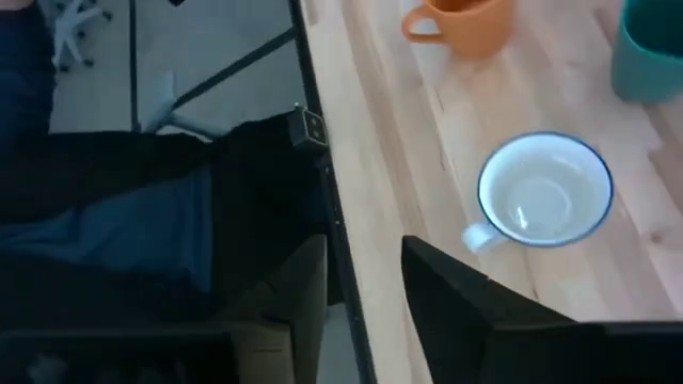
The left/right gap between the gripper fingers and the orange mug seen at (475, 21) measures eleven centimetres to the right.
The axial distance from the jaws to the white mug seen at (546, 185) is fifteen centimetres.
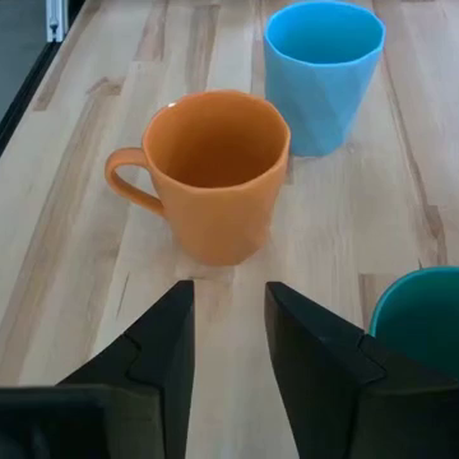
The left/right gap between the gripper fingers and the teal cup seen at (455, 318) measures eleven centimetres to the right.
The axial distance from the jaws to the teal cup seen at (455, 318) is seven centimetres.
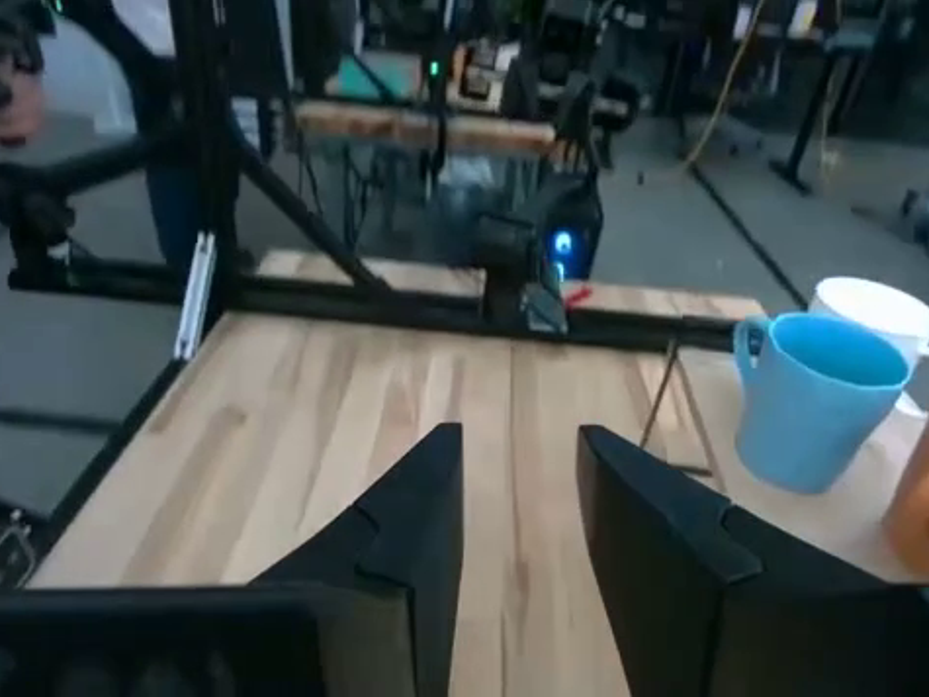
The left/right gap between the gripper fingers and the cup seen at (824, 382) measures twenty centimetres to the right.
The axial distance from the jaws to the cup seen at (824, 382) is twenty-five centimetres.
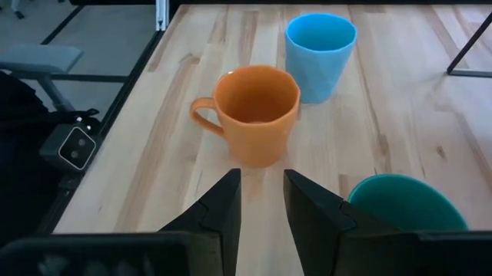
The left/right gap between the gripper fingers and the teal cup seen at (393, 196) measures eleven centimetres to the right.
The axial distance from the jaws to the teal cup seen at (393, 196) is seven centimetres.
